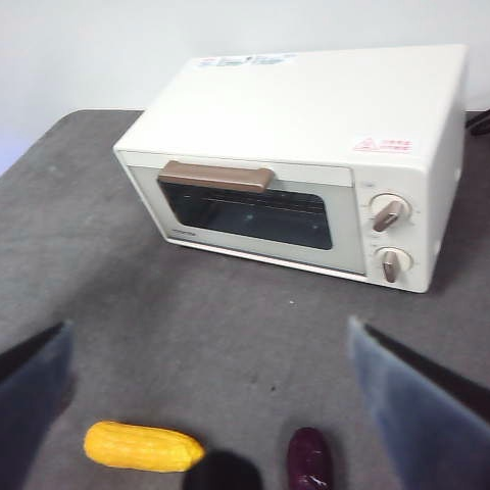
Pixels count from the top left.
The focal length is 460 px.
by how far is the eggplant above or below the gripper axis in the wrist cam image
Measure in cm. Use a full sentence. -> Measured in the wrist cam image, the eggplant's vertical distance from the end effector's aim line is 25.9 centimeters down.
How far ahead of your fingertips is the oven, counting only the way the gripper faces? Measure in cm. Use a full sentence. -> Only counting the approach direction, the oven is forward of the fingertip plane by 32.5 centimeters.
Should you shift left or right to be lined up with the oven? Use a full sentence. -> Relative to the gripper, the oven is on the right.
